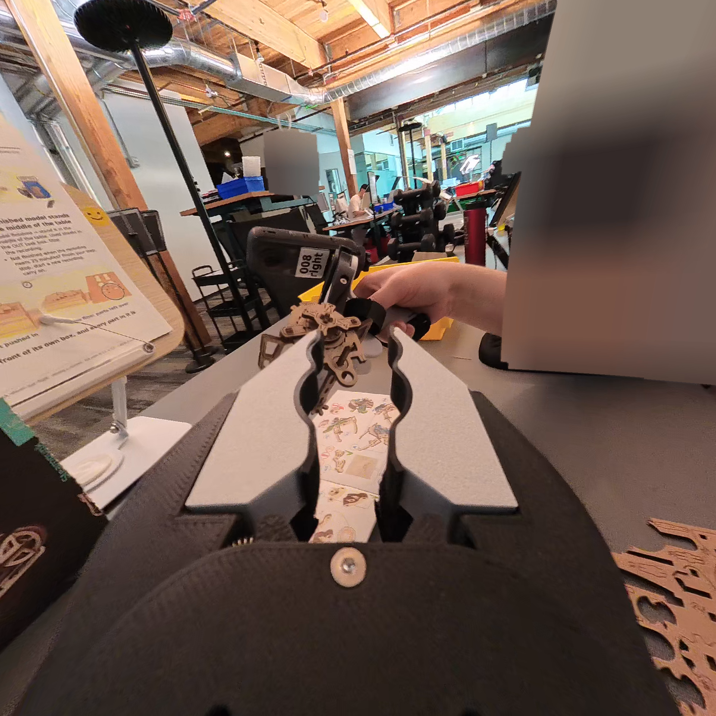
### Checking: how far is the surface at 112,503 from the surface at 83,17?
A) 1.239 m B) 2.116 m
B)

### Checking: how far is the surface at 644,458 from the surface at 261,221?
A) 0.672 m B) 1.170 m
B)

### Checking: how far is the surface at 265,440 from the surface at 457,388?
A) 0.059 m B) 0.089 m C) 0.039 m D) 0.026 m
A)

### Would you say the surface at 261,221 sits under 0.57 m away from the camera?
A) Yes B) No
B)

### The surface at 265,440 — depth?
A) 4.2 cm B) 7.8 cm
B)

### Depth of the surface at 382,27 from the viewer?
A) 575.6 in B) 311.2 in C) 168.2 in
C)

